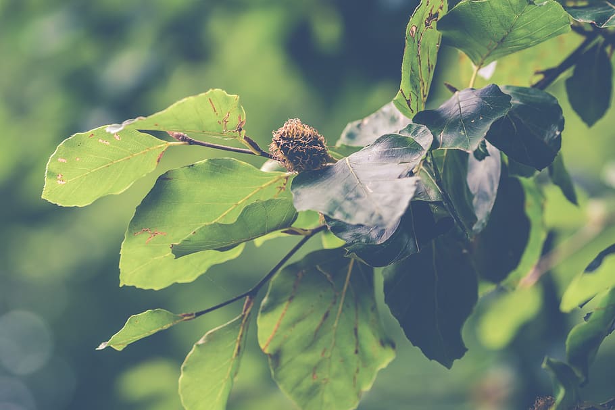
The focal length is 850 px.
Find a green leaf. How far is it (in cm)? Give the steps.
Location: (188, 216)
Endpoints: (119, 275), (253, 167)
Span in the image = sqrt((253 - 119)**2 + (275 - 167)**2) = 172 px
Actual span ~ 6.0 cm
Distance from the camera = focal length * actual span / span in the image = 850 * 6.0 / 172 = 29.7 cm
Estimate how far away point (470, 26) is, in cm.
29.1
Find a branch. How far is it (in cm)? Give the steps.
Location: (265, 277)
Endpoints: (192, 318), (326, 227)
Span in the image = sqrt((326 - 192)**2 + (318 - 227)**2) = 162 px
Actual span ~ 5.9 cm
Distance from the camera = focal length * actual span / span in the image = 850 * 5.9 / 162 = 31.0 cm
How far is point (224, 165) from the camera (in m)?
0.298
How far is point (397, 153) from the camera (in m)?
0.265
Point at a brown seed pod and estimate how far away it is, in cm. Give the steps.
Location: (299, 147)
Endpoints: (273, 134), (328, 161)
Span in the image = sqrt((328 - 273)**2 + (161 - 134)**2) = 61 px
Actual span ~ 2.1 cm
Distance from the camera = focal length * actual span / span in the image = 850 * 2.1 / 61 = 29.3 cm
